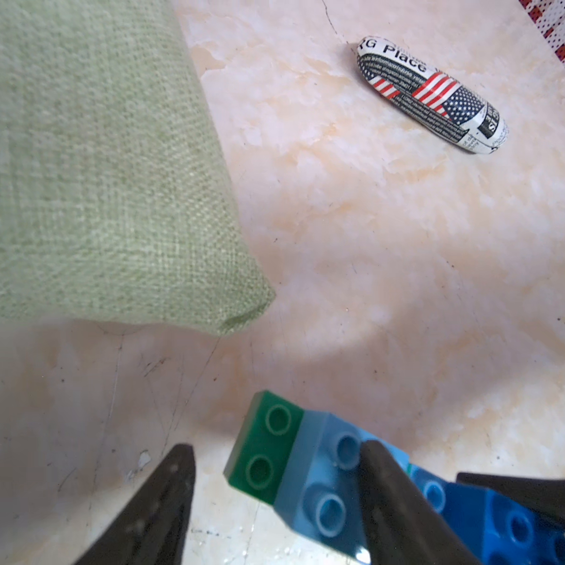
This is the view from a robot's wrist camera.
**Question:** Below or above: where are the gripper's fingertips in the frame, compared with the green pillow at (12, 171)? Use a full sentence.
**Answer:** In the frame, the gripper's fingertips are below the green pillow at (12, 171).

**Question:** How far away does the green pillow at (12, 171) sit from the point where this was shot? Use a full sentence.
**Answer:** The photo places the green pillow at (12, 171) at a depth of 7.5 cm.

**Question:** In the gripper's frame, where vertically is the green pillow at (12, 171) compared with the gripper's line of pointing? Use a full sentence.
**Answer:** To bring the jaws onto the green pillow at (12, 171) vertically in the wrist view, the gripper should travel 7.6 cm up.

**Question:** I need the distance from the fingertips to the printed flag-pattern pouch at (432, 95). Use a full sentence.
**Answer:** Measured at the fingertips, my distance to the printed flag-pattern pouch at (432, 95) is 30.7 cm.

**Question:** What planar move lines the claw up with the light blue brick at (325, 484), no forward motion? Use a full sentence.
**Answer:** The alignment correction needed for the light blue brick at (325, 484) in the gripper's frame is 1.5 cm to the right and 0.5 cm down.

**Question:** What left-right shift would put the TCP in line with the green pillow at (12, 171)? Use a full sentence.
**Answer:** Seen from the wrist camera, the green pillow at (12, 171) is offset from the fingertips by 6.2 cm to the left.

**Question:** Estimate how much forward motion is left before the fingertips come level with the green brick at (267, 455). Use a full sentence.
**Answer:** Counting only the direction the gripper points, the green brick at (267, 455) is ahead of the jaw tips by 0.8 cm.

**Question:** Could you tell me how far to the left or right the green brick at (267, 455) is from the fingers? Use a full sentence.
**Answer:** Compared with the fingertips, the green brick at (267, 455) sits off to the side by 0.2 cm to the left.

